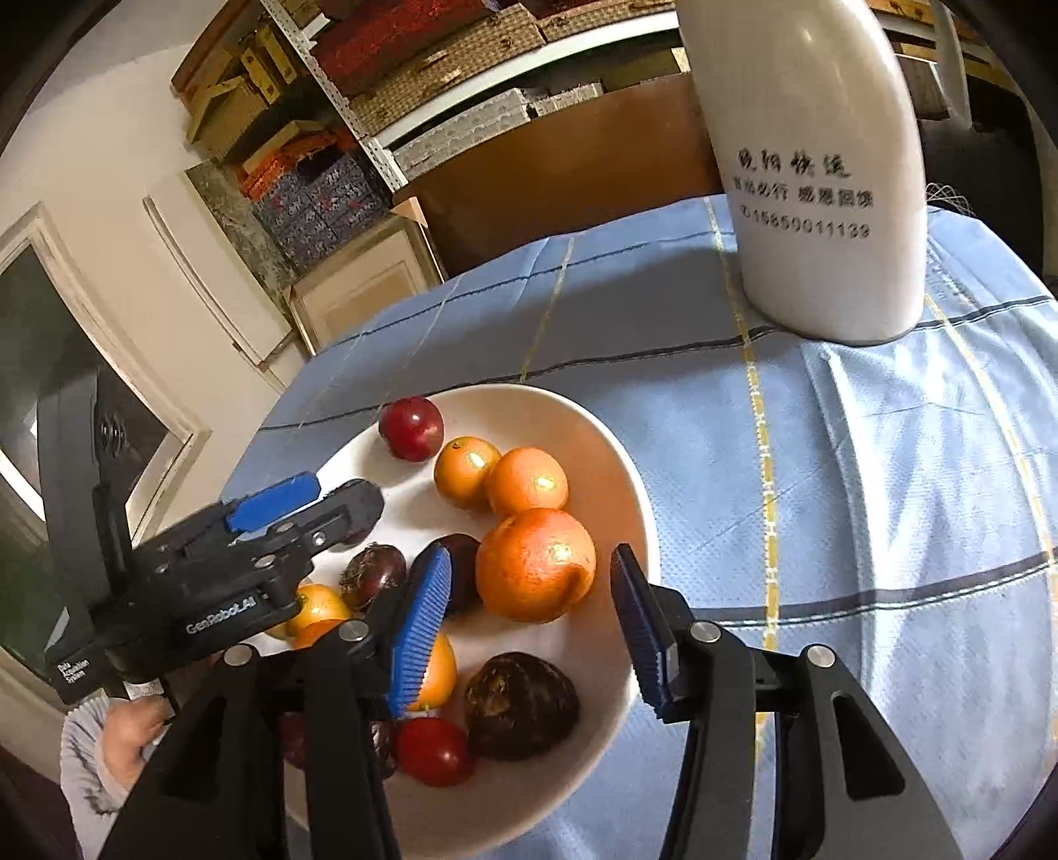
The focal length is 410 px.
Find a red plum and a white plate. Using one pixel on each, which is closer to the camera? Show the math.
Red plum: at (410, 429), depth ≈ 22.6 cm
White plate: at (629, 503), depth ≈ 14.8 cm
Comparison: 14.8 < 22.6
Closer to the camera: white plate
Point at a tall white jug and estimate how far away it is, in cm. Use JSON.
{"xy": [820, 172], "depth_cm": 12.0}
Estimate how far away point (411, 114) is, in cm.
74.4
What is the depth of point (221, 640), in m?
0.09
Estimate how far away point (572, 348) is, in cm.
29.0
